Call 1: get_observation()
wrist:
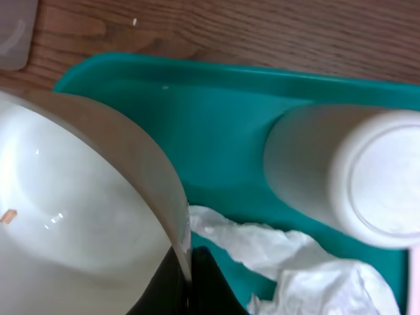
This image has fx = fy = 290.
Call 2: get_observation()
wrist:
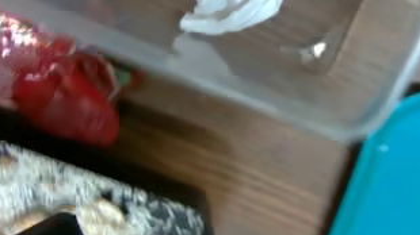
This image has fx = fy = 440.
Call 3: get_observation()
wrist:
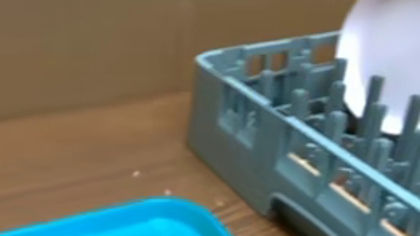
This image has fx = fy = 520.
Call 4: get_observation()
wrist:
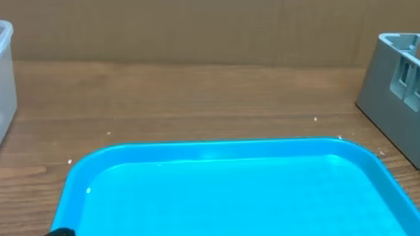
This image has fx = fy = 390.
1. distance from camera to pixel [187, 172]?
about 383 mm
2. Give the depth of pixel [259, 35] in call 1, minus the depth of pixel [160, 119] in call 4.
-276 mm
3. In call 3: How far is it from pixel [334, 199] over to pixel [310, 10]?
about 424 mm
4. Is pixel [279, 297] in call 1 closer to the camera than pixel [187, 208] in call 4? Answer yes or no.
yes
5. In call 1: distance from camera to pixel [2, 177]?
about 116 mm
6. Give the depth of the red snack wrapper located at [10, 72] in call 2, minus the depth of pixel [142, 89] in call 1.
84 mm
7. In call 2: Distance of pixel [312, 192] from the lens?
about 293 mm
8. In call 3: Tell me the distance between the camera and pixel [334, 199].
about 420 mm
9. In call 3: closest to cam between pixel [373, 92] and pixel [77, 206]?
pixel [77, 206]
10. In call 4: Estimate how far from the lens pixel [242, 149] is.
about 405 mm
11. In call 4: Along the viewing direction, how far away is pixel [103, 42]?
about 596 mm
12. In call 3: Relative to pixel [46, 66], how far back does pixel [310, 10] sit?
about 155 mm
